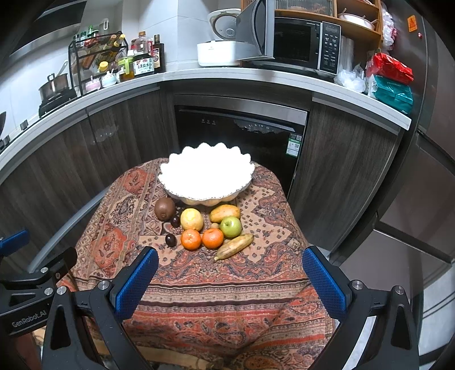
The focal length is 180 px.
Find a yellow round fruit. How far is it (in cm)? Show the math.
Pixel: (192, 219)
Endpoints: (180, 218), (203, 220)
Apparent size = sqrt((203 - 180)**2 + (220 - 218)**2) = 23 px
True size ~ 5.4 cm
Depth = focal length * true size / apparent size = 180 * 5.4 / 23 = 42.3 cm
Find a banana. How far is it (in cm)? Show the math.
Pixel: (234, 246)
Endpoints: (214, 258), (253, 234)
Apparent size = sqrt((253 - 214)**2 + (258 - 234)**2) = 46 px
True size ~ 9.9 cm
Depth = focal length * true size / apparent size = 180 * 9.9 / 46 = 38.7 cm
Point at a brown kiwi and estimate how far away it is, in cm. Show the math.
Pixel: (165, 206)
Endpoints: (165, 197), (165, 221)
Apparent size = 221 - 197 = 24 px
True size ~ 6.0 cm
Depth = focal length * true size / apparent size = 180 * 6.0 / 24 = 45.0 cm
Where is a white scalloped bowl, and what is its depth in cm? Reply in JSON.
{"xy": [231, 167], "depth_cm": 58.9}
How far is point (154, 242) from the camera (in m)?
0.39
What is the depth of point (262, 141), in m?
0.63
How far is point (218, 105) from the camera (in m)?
0.63
